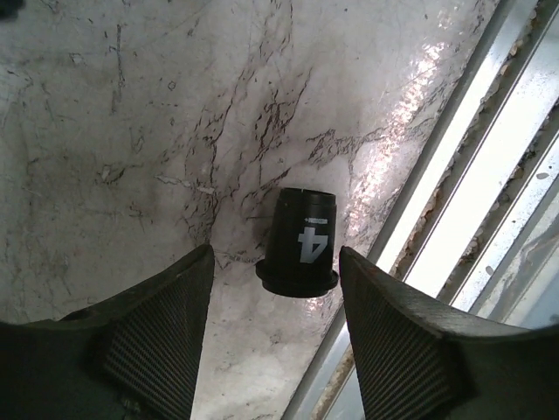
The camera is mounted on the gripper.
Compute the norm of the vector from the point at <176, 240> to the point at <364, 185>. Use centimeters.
9.5 cm
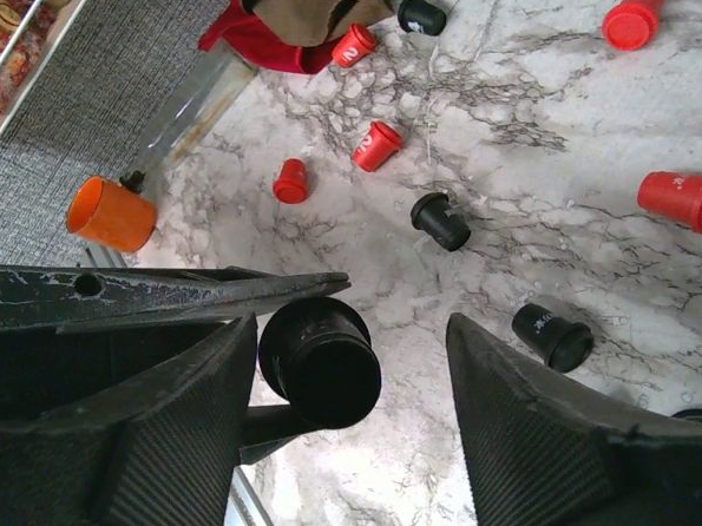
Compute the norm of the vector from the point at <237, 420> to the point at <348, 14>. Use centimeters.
51.6 cm
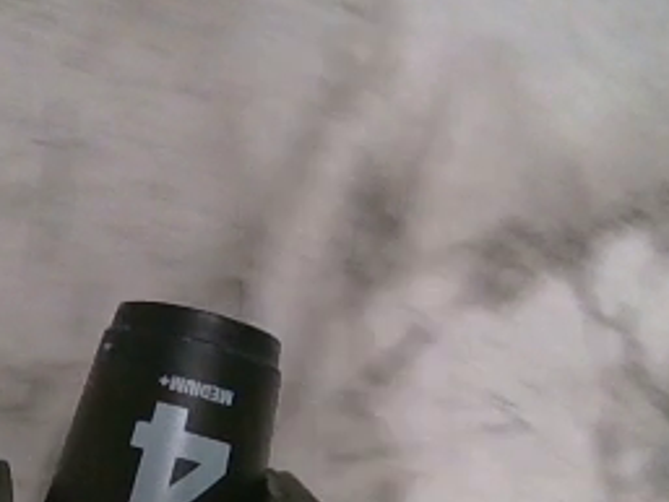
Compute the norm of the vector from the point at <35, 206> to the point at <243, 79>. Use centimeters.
5.2 cm
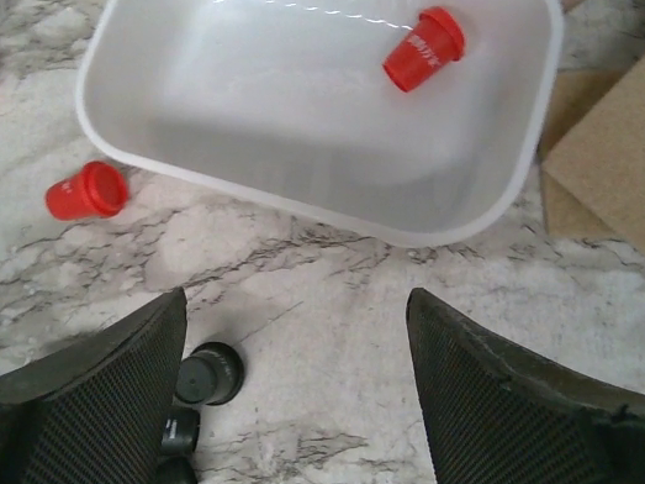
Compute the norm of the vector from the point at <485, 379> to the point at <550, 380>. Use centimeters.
1.1 cm
